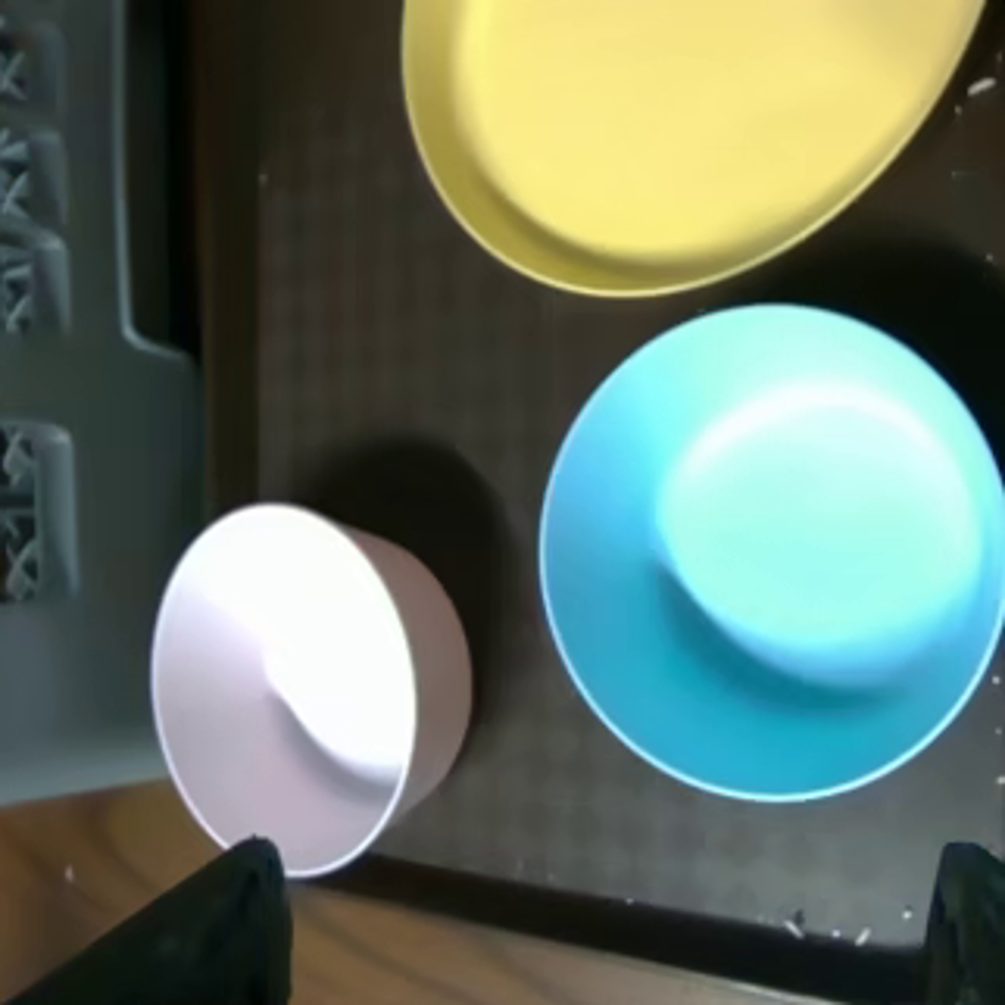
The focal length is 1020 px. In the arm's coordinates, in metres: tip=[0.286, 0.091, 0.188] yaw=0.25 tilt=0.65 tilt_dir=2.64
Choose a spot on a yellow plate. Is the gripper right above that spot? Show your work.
Yellow plate: pixel (650, 129)
Where the gripper would land: (930, 712)
Gap right in the picture ~ -0.089 m
Gap up in the picture ~ 0.163 m
Picture right, in the arm's axes = (cos(yaw), sin(yaw)) = (cos(0.25), sin(0.25)) = (0.969, 0.247)
Picture up, in the arm's axes = (-sin(yaw), cos(yaw)) = (-0.247, 0.969)
Move = gap right * picture right + gap up * picture up = -0.089 * (0.969, 0.247) + 0.163 * (-0.247, 0.969) = (-0.127, 0.136) m
Goal = tip + move = (0.286, 0.091) + (-0.127, 0.136) = (0.159, 0.227) m
Length of the move = sqrt((-0.127)**2 + 0.136**2) = 0.186 m
Lined up (within 0.02 m)? 0.186 >= 0.02, so no
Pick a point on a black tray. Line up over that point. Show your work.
Black tray: pixel (435, 360)
Where the gripper would land: (930, 712)
Gap right in the picture ~ -0.173 m
Gap up in the picture ~ 0.102 m
Picture right, in the arm's axes = (cos(yaw), sin(yaw)) = (cos(0.25), sin(0.25)) = (0.969, 0.247)
Picture up, in the arm's axes = (-sin(yaw), cos(yaw)) = (-0.247, 0.969)
Move = gap right * picture right + gap up * picture up = -0.173 * (0.969, 0.247) + 0.102 * (-0.247, 0.969) = (-0.193, 0.056) m
Goal = tip + move = (0.286, 0.091) + (-0.193, 0.056) = (0.093, 0.147) m
Length of the move = sqrt((-0.193)**2 + 0.056**2) = 0.201 m
Already lined up (within 0.02 m)? 0.201 >= 0.02, so no
